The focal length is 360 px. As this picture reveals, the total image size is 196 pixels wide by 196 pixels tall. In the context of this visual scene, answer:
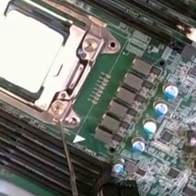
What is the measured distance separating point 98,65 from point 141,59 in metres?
0.028

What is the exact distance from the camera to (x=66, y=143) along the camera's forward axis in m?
0.246

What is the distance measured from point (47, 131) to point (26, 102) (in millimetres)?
26

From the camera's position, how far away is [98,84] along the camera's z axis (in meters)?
0.234

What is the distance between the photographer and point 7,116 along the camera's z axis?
0.788 feet

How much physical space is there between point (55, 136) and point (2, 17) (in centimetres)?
8.6

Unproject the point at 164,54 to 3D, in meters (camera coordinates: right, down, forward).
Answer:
(0.041, -0.027, 0.226)

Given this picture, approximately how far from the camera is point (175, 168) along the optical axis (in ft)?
0.806

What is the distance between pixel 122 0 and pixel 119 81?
0.051 metres

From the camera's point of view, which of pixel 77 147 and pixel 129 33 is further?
pixel 77 147

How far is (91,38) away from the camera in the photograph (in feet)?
0.727

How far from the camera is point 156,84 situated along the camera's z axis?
0.758 feet

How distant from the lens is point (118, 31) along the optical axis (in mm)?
224

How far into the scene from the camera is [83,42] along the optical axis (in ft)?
0.728

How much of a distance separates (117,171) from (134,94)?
0.053m

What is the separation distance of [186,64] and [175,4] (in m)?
0.039

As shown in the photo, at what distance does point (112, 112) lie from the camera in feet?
0.760

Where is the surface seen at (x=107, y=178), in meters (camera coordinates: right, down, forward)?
(0.006, 0.053, 0.242)

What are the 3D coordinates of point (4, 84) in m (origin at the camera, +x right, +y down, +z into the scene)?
(-0.062, -0.009, 0.238)
